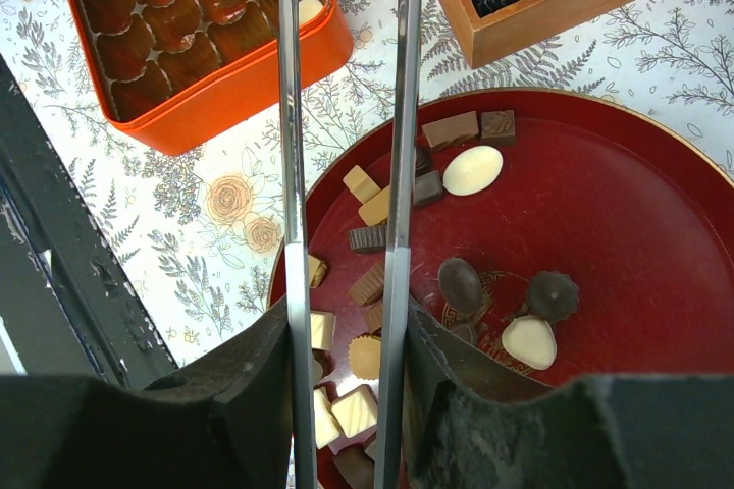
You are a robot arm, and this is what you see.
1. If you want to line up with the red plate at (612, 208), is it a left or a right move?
right
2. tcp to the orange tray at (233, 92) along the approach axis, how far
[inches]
approximately 8.1 in
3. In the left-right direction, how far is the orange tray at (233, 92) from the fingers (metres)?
left 0.083 m
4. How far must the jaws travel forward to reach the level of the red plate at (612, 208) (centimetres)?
approximately 11.7 cm
